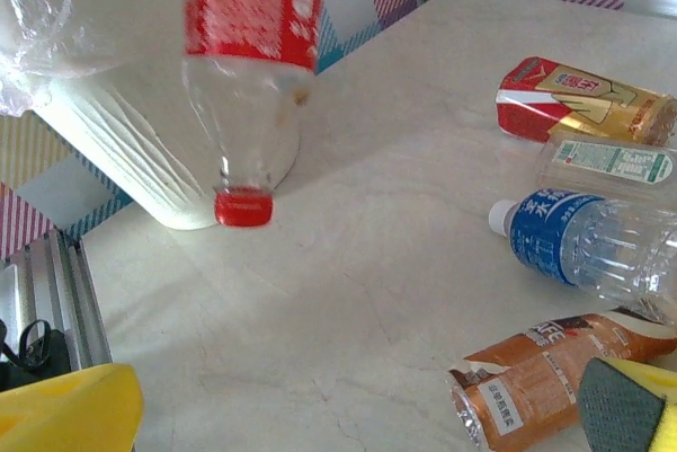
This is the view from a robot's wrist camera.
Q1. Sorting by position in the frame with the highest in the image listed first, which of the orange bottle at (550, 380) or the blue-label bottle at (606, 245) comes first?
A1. the blue-label bottle

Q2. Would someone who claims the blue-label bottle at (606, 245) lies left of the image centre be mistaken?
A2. yes

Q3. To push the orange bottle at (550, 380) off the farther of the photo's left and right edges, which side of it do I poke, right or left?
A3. right

